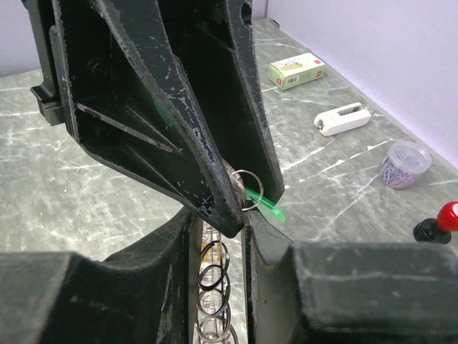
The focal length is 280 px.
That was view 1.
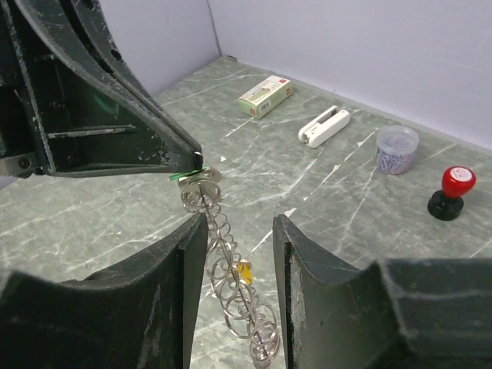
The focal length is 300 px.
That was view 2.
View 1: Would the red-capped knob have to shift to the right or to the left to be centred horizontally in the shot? left
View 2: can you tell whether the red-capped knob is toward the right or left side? right
